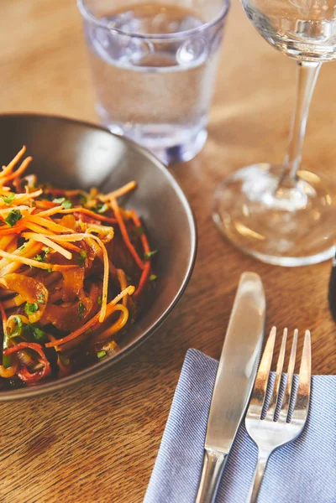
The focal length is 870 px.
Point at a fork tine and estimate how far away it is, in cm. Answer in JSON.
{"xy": [277, 379], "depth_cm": 45.6}
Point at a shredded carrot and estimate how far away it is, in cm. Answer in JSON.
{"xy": [91, 320], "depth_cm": 45.7}
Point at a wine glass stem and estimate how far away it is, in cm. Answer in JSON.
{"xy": [298, 121], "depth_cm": 54.4}
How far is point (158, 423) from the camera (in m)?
0.457
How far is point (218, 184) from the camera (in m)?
0.600
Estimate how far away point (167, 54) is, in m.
0.562
